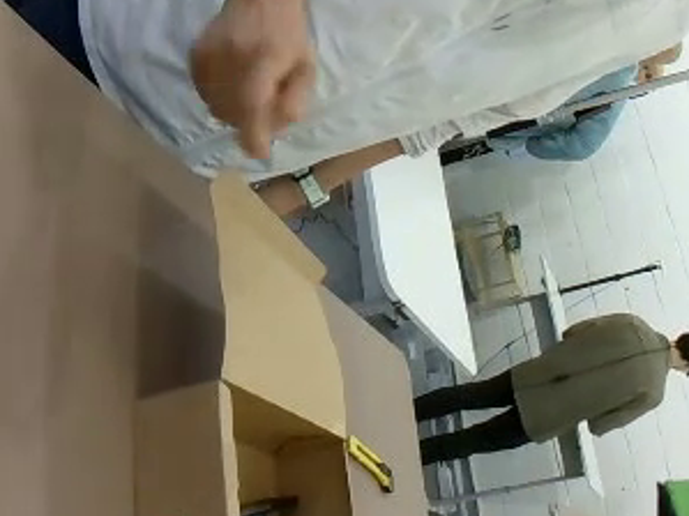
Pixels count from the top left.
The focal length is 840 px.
From the lens, the point at [422, 252] is about 165 centimeters away.
The distance from the camera to the point at [441, 277] is 174 centimeters.
As far as I can tell, the point at [144, 266] is 73 centimeters from the camera.
Of the point at [291, 291] and the point at [547, 323], the one in front from the camera's view is the point at [291, 291].
The point at [526, 190] appears at a camera distance of 494 centimeters.
